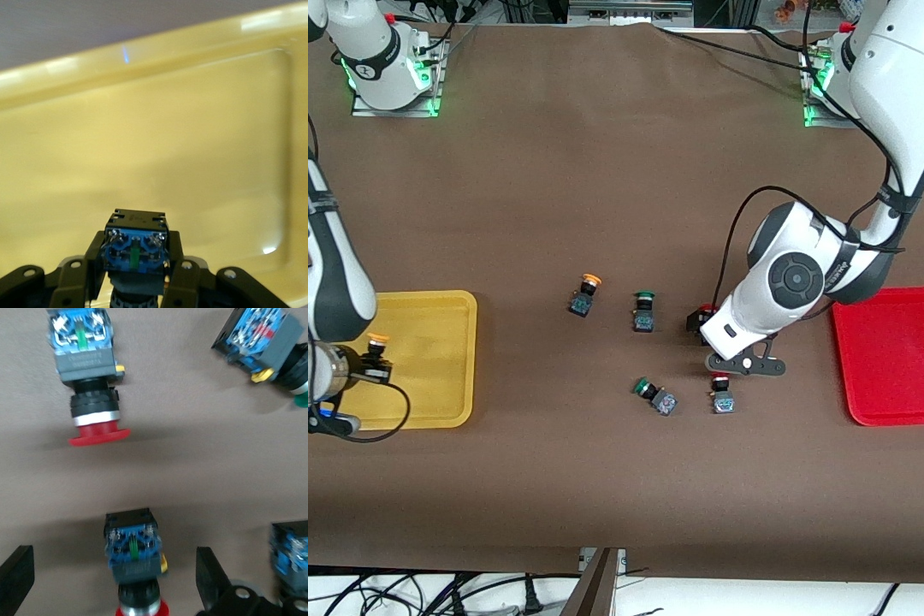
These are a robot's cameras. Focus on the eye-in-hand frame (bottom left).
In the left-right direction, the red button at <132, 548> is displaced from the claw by 1 cm to the right.
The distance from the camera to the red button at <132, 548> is 18 cm.
